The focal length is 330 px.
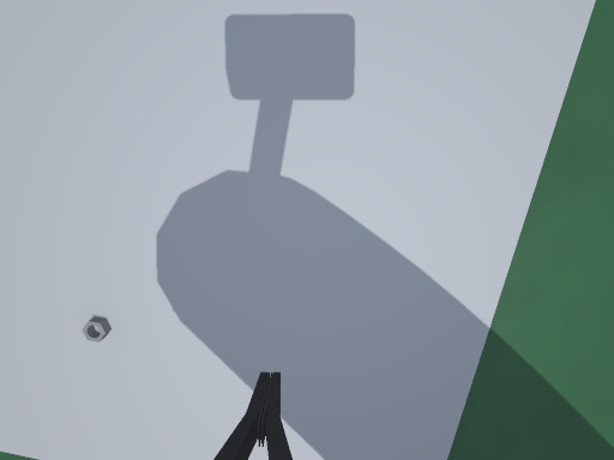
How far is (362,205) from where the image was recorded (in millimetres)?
196

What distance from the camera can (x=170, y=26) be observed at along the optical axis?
185mm

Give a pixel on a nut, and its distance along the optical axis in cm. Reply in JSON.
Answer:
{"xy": [92, 332], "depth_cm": 20.9}

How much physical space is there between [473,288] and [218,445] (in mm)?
196

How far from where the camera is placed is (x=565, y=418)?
21.6 centimetres

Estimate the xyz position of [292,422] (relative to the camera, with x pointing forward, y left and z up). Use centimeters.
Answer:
(21.8, 1.0, -12.8)

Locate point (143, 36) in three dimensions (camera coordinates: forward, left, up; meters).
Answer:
(0.186, 0.092, 0.109)

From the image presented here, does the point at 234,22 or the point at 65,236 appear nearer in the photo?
the point at 234,22

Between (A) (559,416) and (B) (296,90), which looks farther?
(A) (559,416)

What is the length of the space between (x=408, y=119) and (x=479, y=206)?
2.62 inches

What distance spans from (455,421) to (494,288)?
9.2cm

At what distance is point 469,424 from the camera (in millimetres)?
218

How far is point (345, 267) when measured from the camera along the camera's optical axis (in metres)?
0.202

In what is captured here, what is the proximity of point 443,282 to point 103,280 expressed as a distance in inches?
8.33

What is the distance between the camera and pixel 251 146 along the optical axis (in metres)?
0.193

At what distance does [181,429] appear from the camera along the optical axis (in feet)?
0.725

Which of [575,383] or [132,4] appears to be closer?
[132,4]

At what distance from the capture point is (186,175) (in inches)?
7.73
